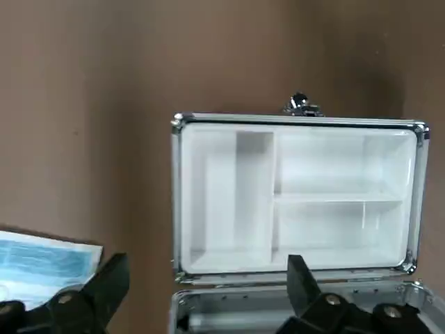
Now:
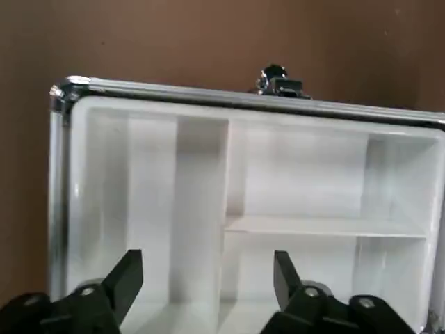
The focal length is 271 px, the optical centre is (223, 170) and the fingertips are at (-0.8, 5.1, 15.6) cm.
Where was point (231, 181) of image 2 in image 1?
[276, 171]
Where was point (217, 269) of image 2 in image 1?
[266, 229]
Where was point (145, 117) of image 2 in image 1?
[220, 132]
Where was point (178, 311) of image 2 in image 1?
[240, 256]
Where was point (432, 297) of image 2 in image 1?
[408, 240]
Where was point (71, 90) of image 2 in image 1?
[182, 121]
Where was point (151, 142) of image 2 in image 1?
[221, 146]
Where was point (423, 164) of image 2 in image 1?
[400, 152]
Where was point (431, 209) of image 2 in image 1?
[405, 182]
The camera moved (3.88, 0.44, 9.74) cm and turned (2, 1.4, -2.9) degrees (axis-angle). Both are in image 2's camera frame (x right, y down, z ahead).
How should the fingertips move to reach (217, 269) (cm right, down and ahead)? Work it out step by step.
Match in image 1: (266, 229)
Lens distortion: small
Without the rotation = (266, 229) rotated by (-2, -1.4, 2.9) degrees = (256, 241)
Disparity in x = 256 − 217 = 39 px
Pixels from centre = 256 − 223 = 33 px
Depth = (focal length × move right − pixels from centre × move ahead) ÷ disparity = (271 × 3.88 − 33 × 9.74) ÷ 39 = (1051.48 − 321.42) ÷ 39 = 730.06 ÷ 39 = 18.7 cm
Right of the camera = (x − centre x) × depth ÷ focal length = (217 − 223) × 18.7 ÷ 271 = -0.4 cm
Down from the camera = (y − centre y) × depth ÷ focal length = (269 − 170) × 18.7 ÷ 271 = 6.8 cm
From the fingertips = (right, down, depth) − fingertips = (-0.4, 6.8, 18.7) − (-0.8, 5.1, 15.6) = (0.4, 1.7, 3.1) cm
Between the fingers? no
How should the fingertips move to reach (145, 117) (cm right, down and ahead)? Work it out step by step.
Match in image 1: (220, 132)
Lens distortion: small
Without the rotation = (220, 132) rotated by (-2, -1.4, 2.9) degrees = (215, 141)
Disparity in x = 215 − 145 = 70 px
Pixels from centre = 215 − 223 = -8 px
Depth = (focal length × move right − pixels from centre × move ahead) ÷ disparity = (271 × 3.88 − (-8) × 9.74) ÷ 70 = (1051.48 − (-77.92)) ÷ 70 = 1129.4 ÷ 70 = 16.1 cm
Right of the camera = (x − centre x) × depth ÷ focal length = (145 − 223) × 16.1 ÷ 271 = -4.6 cm
Down from the camera = (y − centre y) × depth ÷ focal length = (117 − 170) × 16.1 ÷ 271 = -3.1 cm
From the fingertips = (right, down, depth) − fingertips = (-4.6, -3.1, 16.1) − (-0.8, 5.1, 15.6) = (-3.8, -8.2, 0.5) cm
Between the fingers? no
